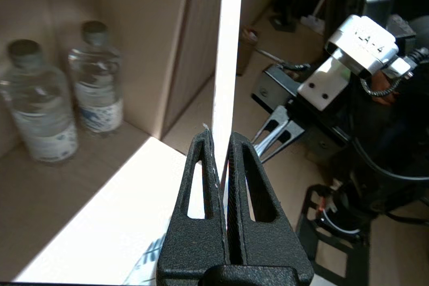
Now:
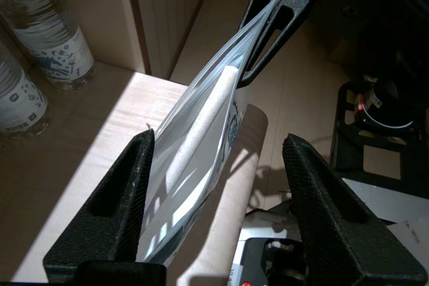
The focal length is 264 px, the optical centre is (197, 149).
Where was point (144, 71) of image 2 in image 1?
[158, 137]
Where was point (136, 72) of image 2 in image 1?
[152, 136]
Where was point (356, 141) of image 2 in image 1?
[313, 235]
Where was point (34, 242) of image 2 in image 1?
[33, 258]
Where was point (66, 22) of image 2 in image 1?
[116, 92]
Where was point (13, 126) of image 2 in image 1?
[47, 156]
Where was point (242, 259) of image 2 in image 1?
out of view
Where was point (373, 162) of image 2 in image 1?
[324, 256]
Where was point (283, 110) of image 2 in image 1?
hidden
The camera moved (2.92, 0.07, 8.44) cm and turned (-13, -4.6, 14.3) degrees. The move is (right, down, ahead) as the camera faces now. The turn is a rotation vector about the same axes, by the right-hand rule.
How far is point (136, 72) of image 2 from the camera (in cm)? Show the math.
Same point in image 1: (152, 136)
Lens distortion: small
With the camera's turn undone = (152, 136) rotated by (13, 4.6, -14.3) degrees = (163, 85)
Parallax in x = 163 - 136 = 27 px
Pixels from centre = 163 - 197 = -34 px
Depth = (focal length * move right - pixels from centre * move ahead) / parallax = (264 * 2.92 - (-34) * 8.44) / 27 = (770.88 - (-286.96)) / 27 = 1057.84 / 27 = 39.2 cm
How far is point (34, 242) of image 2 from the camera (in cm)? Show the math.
Same point in image 1: (33, 258)
Lens distortion: small
With the camera's turn undone = (33, 258) rotated by (13, 4.6, -14.3) degrees = (93, 220)
Parallax in x = 93 - 34 = 59 px
Pixels from centre = 93 - 197 = -104 px
Depth = (focal length * move right - pixels from centre * move ahead) / parallax = (264 * 2.92 - (-104) * 8.44) / 59 = (770.88 - (-877.76)) / 59 = 1648.64 / 59 = 27.9 cm
